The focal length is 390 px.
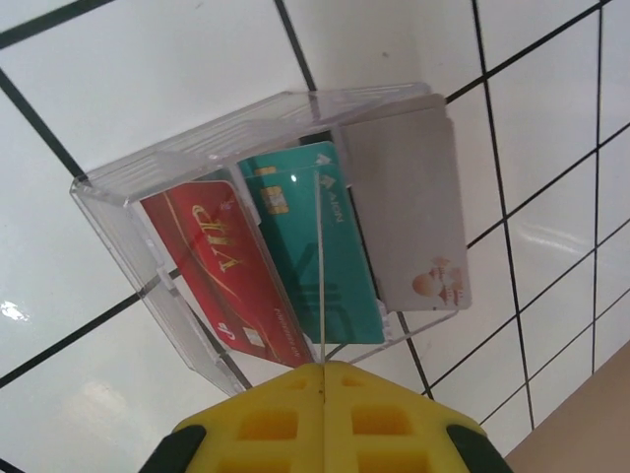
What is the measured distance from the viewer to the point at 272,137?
122 mm

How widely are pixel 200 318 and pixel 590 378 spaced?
498 millimetres

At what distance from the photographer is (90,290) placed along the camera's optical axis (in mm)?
159

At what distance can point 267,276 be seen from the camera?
135 mm

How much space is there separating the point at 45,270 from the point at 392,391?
142 millimetres

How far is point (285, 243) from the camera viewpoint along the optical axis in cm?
14.3

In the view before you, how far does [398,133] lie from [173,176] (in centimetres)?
7.2

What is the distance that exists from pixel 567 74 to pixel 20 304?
320 millimetres

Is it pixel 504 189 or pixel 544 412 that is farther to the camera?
pixel 544 412

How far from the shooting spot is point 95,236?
0.15 m

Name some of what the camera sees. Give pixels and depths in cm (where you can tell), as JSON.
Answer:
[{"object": "red VIP card", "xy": [221, 271], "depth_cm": 14.8}, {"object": "grey card", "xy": [413, 207], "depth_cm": 14.3}, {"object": "teal card", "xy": [296, 247], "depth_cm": 14.4}, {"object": "clear box", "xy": [109, 211]}, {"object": "credit card", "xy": [317, 227], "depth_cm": 13.8}]

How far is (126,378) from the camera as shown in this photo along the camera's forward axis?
18.0 cm

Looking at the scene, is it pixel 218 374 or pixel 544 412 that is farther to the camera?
pixel 544 412

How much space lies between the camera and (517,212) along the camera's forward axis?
0.27m

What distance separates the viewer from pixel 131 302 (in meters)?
0.17

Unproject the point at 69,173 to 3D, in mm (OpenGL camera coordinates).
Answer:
(-90, 24, -142)

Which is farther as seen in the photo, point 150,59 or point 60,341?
point 60,341

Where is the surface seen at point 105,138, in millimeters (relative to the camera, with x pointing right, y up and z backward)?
(-77, 38, -143)
